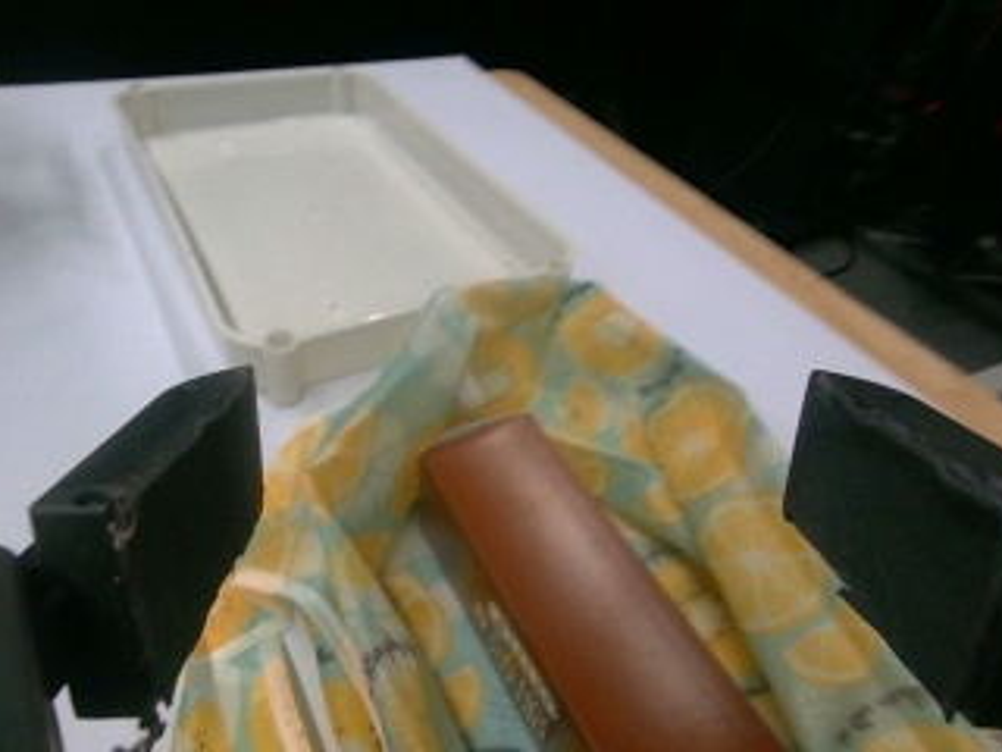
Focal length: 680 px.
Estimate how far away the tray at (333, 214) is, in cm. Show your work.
Actual size ≈ 20.1 cm
Edge pixels: (187, 257), (441, 134)
Size in pixels = sqrt((441 - 187)^2 + (257 - 134)^2) = 282 px
Depth = focal length * actual size / size in pixels = 680 * 20.1 / 282 = 48.5 cm
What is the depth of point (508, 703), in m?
0.240
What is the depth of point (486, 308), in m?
0.283
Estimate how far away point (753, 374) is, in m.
0.394
